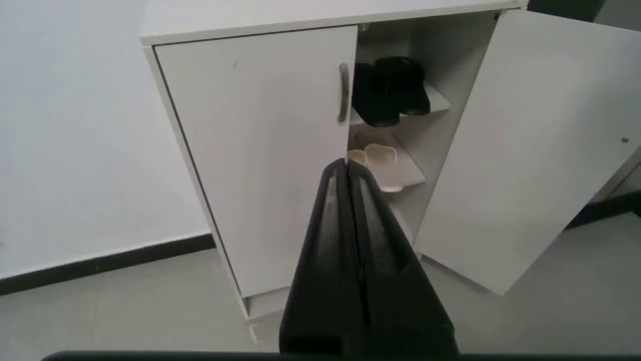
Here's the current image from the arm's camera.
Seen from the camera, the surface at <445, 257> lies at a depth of 788 mm.
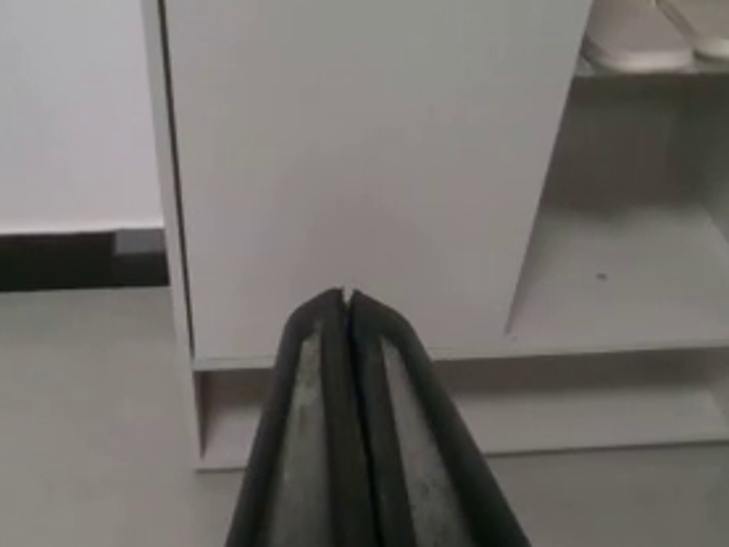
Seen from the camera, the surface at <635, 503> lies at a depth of 740 mm.
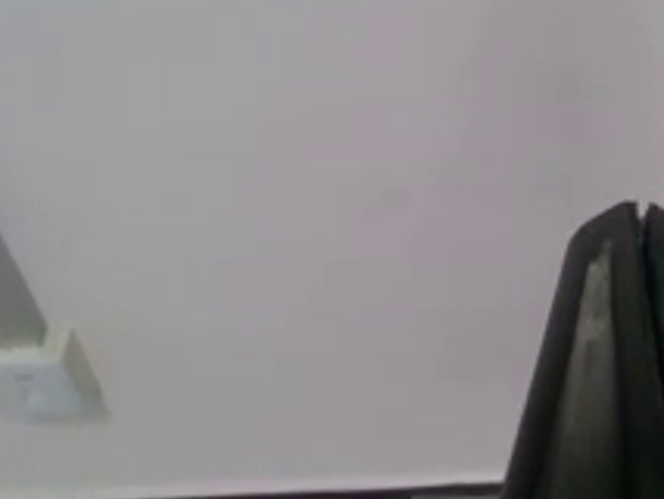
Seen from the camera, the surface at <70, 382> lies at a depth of 821 mm.
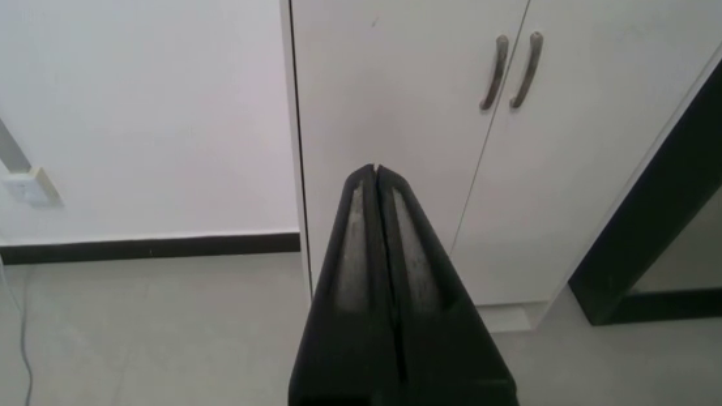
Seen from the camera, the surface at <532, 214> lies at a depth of 654 mm.
